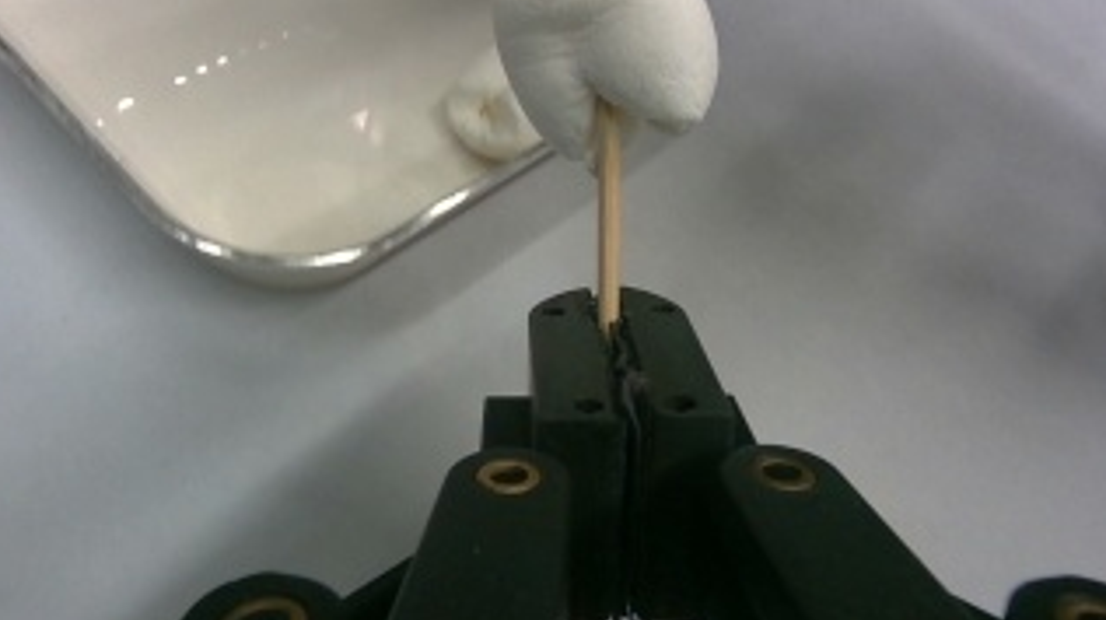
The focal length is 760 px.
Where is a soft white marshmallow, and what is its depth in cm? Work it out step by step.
Position in the image: (603, 29)
Opposite edges: (507, 77), (710, 9)
Apparent span = sqrt((710 - 507)^2 + (77 - 9)^2) = 214 px
True span: about 2.7 cm
Depth = focal length * true span / apparent span = 760 * 2.7 / 214 = 9.6 cm
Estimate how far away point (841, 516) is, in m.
0.067
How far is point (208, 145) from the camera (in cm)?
15.9
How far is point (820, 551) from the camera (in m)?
0.062
